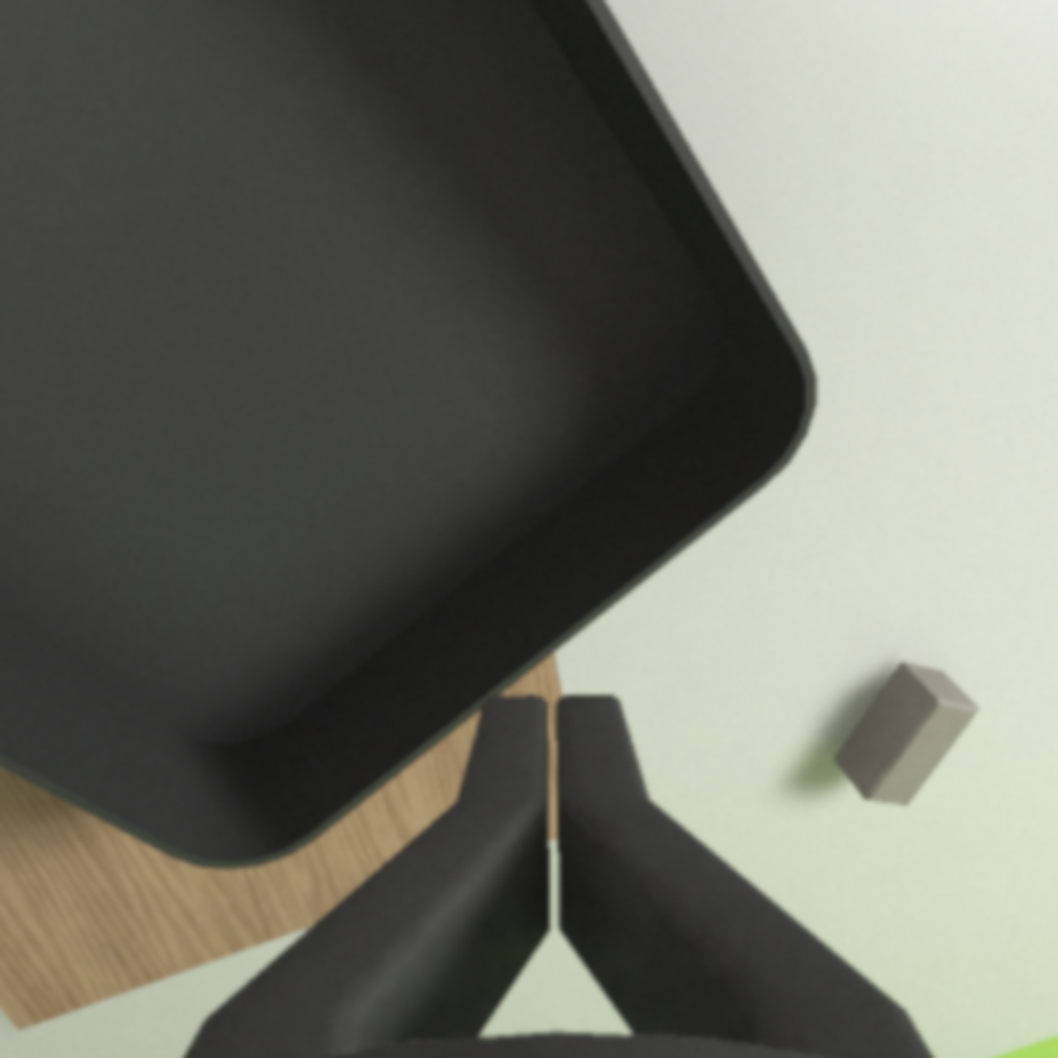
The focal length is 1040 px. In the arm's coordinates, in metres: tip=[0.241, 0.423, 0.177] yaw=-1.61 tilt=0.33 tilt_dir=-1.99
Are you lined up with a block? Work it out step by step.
Block: pixel (905, 734)
Where the gripper would land: (342, 295)
Error right in the image ≈ 0.191 m
Error up in the image ≈ -0.192 m
Image right, in the arm's axes = (cos(yaw), sin(yaw)) = (cos(-1.61), sin(-1.61)) = (-0.039, -0.999)
Image up, in the arm's axes = (-sin(yaw), cos(yaw)) = (0.999, -0.039)
Move = error right * image right + error up * image up = 0.191 * (-0.039, -0.999) + (-0.192) * (0.999, -0.039) = (-0.199, -0.183) m
Target = tip + move = (0.241, 0.423) + (-0.199, -0.183) = (0.042, 0.240) m
Distance to move = sqrt((-0.199)^2 + (-0.183)^2) = 0.270 m
Lined up (within 0.02 m)? 0.270 >= 0.02, so no
